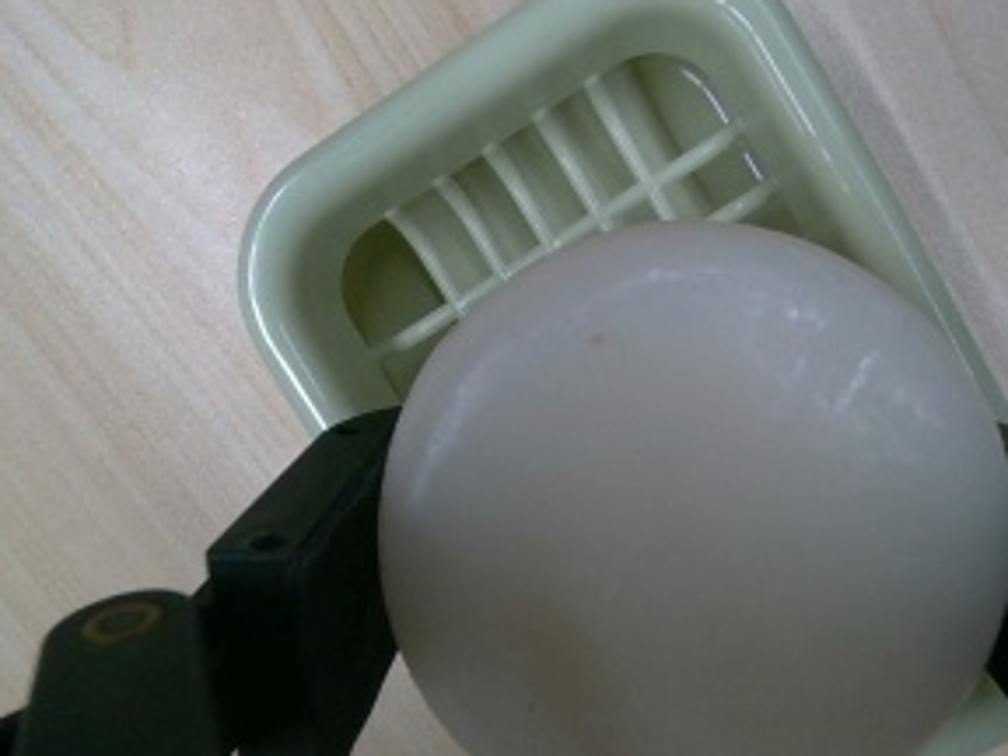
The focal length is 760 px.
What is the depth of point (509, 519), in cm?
7.4
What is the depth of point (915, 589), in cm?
7.3
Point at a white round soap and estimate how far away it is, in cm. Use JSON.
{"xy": [698, 512], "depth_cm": 7.2}
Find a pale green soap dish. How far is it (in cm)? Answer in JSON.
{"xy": [631, 110], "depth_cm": 11.0}
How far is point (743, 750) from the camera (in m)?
0.076
